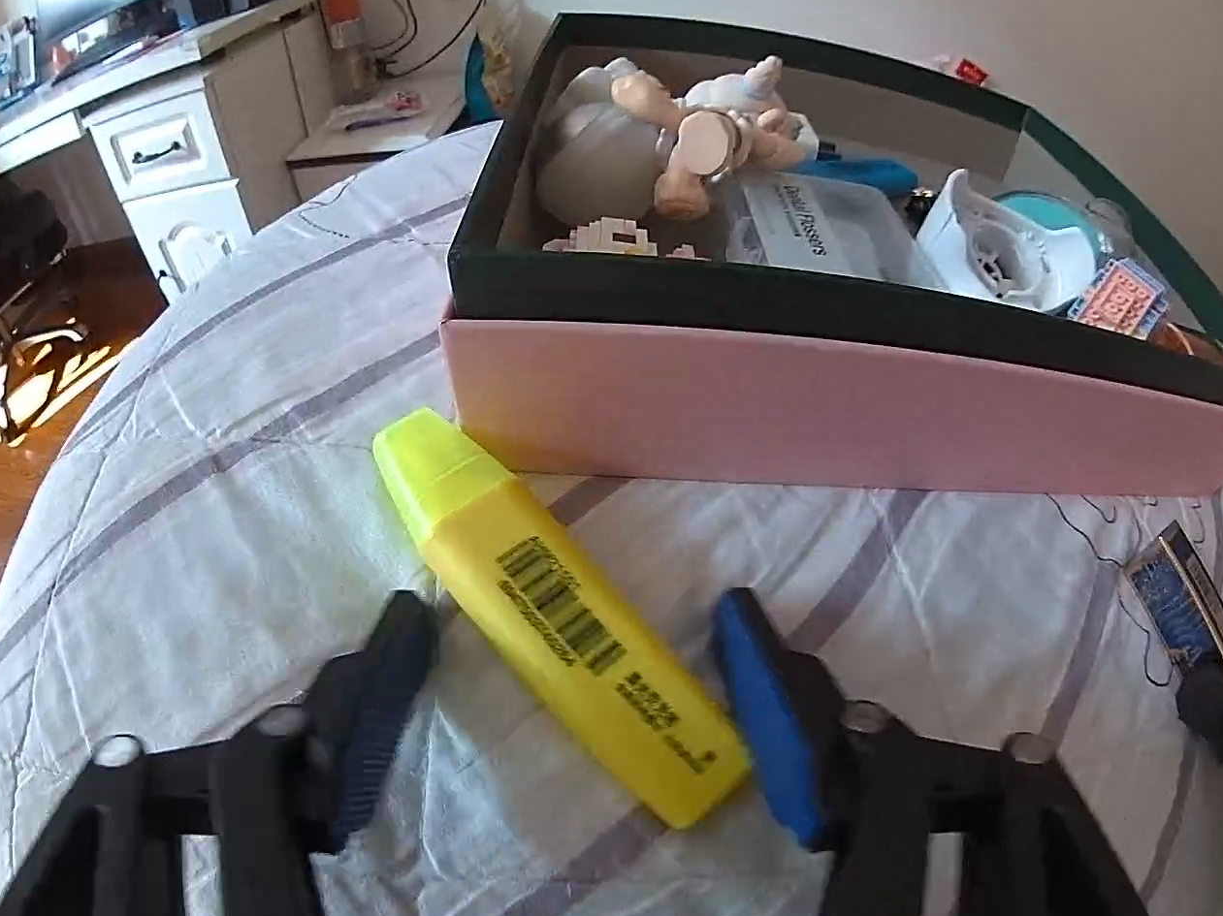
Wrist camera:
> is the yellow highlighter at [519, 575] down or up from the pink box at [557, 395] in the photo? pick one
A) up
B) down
B
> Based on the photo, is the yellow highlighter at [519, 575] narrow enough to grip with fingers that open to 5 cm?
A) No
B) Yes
B
